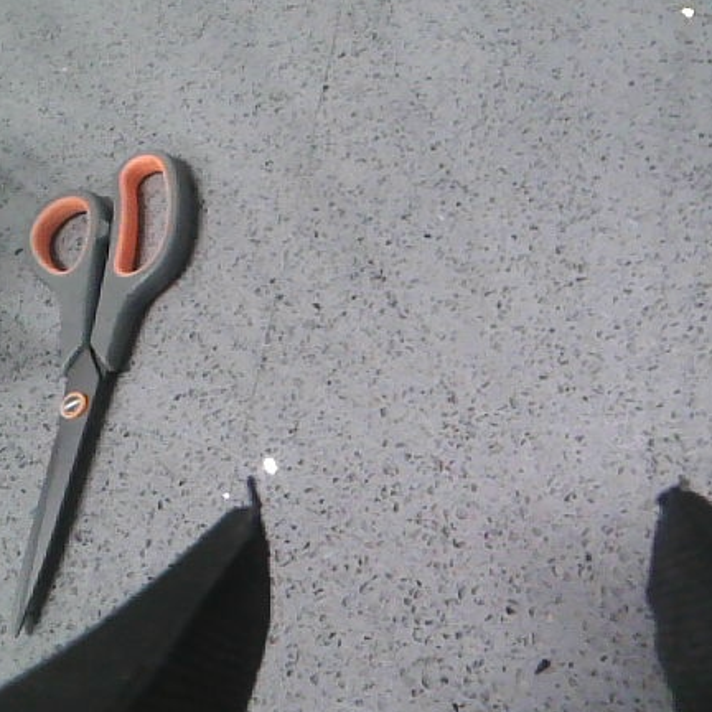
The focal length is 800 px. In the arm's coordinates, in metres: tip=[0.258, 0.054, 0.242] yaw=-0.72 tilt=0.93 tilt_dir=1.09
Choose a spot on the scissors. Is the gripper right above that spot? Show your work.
Scissors: at (104, 290)
Going straight down, the gripper lands at: (615, 677)
Offset right in the image ≈ -0.183 m
Offset up in the image ≈ 0.155 m
Image right, in the arm's axes = (cos(yaw), sin(yaw)) = (cos(-0.72), sin(-0.72)) = (0.752, -0.659)
Image up, in the arm's axes = (-sin(yaw), cos(yaw)) = (0.659, 0.752)
Move = offset right × image right + offset up × image up = -0.183 × (0.752, -0.659) + 0.155 × (0.659, 0.752) = (-0.035, 0.237) m
Goal = tip + move = (0.258, 0.054) + (-0.035, 0.237) = (0.223, 0.291) m
Distance to move = √((-0.035)² + 0.237²) = 0.240 m
Lined up (within 0.02 m)? 0.240 ≥ 0.02, so no
